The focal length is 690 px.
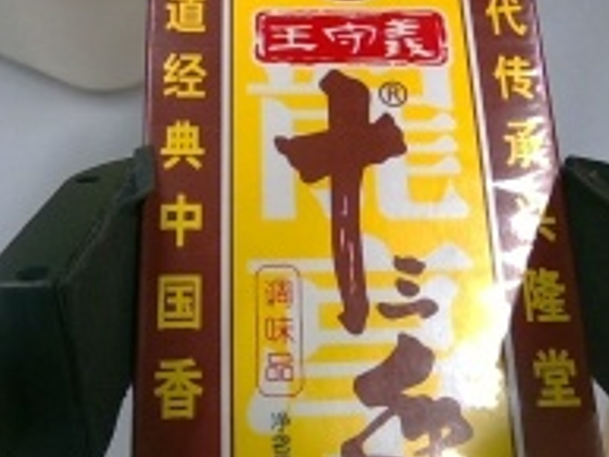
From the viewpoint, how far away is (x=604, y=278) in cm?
7.9

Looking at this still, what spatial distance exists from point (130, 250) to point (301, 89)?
0.030 metres

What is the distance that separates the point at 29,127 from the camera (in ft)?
0.693

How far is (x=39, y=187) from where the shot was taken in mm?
200

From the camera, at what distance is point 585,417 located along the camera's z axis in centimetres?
7.8

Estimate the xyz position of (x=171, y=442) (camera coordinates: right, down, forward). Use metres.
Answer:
(-0.015, 0.024, 0.075)

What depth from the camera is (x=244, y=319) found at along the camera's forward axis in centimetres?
7.9

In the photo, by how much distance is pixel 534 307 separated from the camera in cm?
8.2

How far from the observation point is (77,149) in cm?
20.9

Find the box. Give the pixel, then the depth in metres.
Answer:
(367, 212), 0.085 metres

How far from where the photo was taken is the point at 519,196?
3.43 inches

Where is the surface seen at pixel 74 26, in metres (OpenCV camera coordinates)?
(-0.062, -0.055, 0.187)

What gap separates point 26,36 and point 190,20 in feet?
0.416

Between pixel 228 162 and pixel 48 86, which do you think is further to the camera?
pixel 48 86

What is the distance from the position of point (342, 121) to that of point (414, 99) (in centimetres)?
1.0

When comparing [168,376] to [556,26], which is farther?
[556,26]

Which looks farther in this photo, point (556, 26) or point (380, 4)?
point (556, 26)
